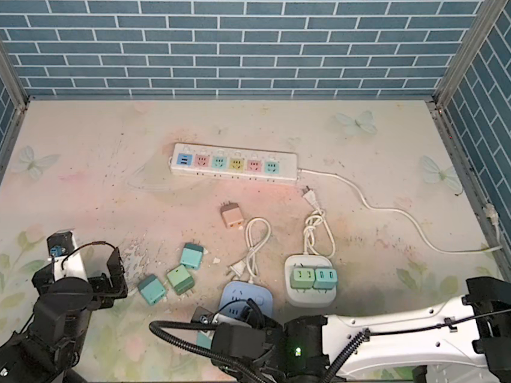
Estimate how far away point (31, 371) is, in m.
0.550
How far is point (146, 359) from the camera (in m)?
0.812
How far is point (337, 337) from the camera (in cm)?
53.7
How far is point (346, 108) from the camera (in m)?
1.225
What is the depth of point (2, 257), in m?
0.940
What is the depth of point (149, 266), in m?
0.927
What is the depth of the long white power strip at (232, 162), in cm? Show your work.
Opposite edges: (168, 158), (297, 167)
Real span ≈ 31.0 cm
Span in pixels = √((297 - 168)² + (167 - 158)²) = 129 px
Focal length ≈ 440 px
Distance = focal length · real span / span in pixels = 440 · 31.0 / 129 = 105.7 cm
